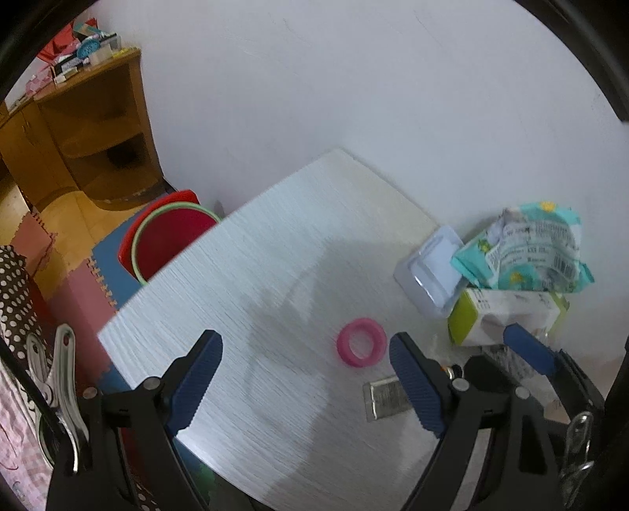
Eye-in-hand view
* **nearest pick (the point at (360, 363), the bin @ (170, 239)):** the point at (360, 363)
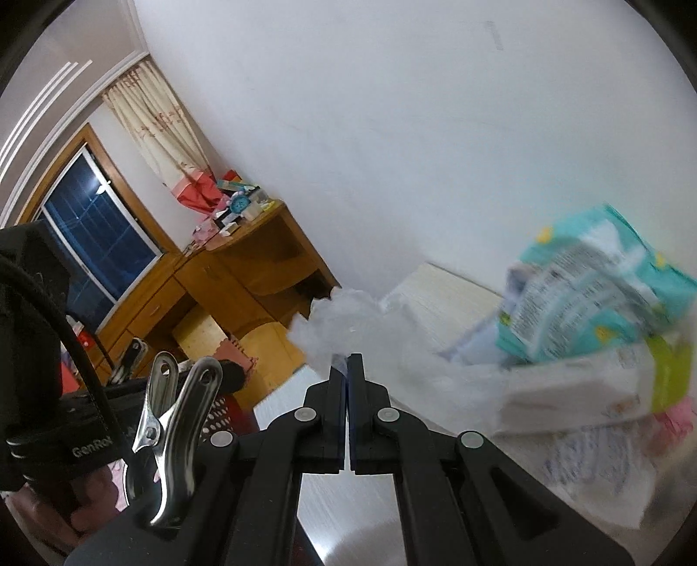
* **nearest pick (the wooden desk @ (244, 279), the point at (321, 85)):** the point at (321, 85)
